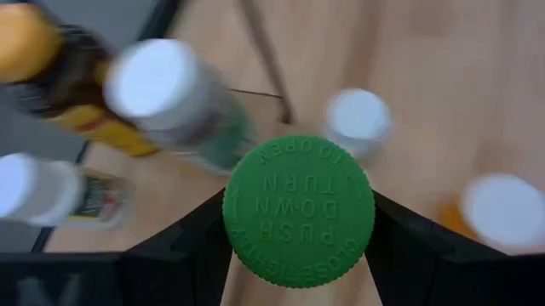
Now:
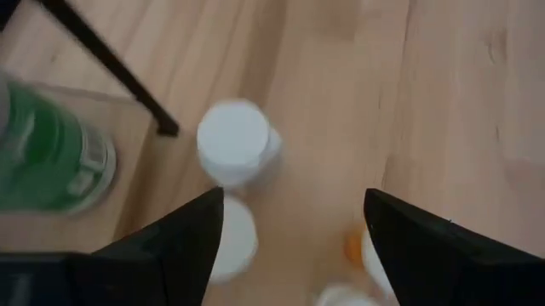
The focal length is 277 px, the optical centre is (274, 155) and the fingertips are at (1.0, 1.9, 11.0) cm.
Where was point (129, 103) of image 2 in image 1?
[263, 94]
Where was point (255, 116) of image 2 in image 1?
[376, 103]
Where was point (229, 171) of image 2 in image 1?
[359, 143]
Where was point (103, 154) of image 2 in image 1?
[254, 131]
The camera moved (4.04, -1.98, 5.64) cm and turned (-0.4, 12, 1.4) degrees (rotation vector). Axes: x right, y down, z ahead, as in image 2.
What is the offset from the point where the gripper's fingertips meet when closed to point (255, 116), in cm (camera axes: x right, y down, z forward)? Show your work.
In image 1: (376, 103)
Lens distortion: small
Corrected for the turn = (376, 103) rotated by (0.4, -12, -1.4) degrees = (313, 102)
Shift in x = 313 - 255 = 58 px
Pixels from centre = 313 - 274 = 39 px
Depth = (focal length * move right - pixels from centre * move ahead) / shift = (277 * 4.04 - 39 * 5.64) / 58 = (1119.08 - 219.96) / 58 = 899.12 / 58 = 15.5 cm
Right of the camera = (x - centre x) * depth / focal length = (255 - 274) * 15.5 / 277 = -1.1 cm
Down from the camera = (y - centre y) * depth / focal length = (116 - 155) * 15.5 / 277 = -2.2 cm
From the fingertips = (right, down, depth) - fingertips = (-1.1, -2.2, 15.5) - (1.0, 1.9, 11.0) = (-2.1, -4.1, 4.5) cm
If I closed now, would that point be between the fingertips? no
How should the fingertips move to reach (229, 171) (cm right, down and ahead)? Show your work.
In image 1: (359, 143)
Lens distortion: small
Corrected for the turn = (359, 143) rotated by (0.4, -12, -1.4) degrees = (298, 140)
Shift in x = 298 - 229 = 69 px
Pixels from centre = 298 - 274 = 24 px
Depth = (focal length * move right - pixels from centre * move ahead) / shift = (277 * 4.04 - 24 * 5.64) / 69 = (1119.08 - 135.36) / 69 = 983.72 / 69 = 14.3 cm
Right of the camera = (x - centre x) * depth / focal length = (229 - 274) * 14.3 / 277 = -2.3 cm
Down from the camera = (y - centre y) * depth / focal length = (171 - 155) * 14.3 / 277 = 0.8 cm
From the fingertips = (right, down, depth) - fingertips = (-2.3, 0.8, 14.3) - (1.0, 1.9, 11.0) = (-3.3, -1.1, 3.3) cm
If I closed now, would that point be between the fingertips? no
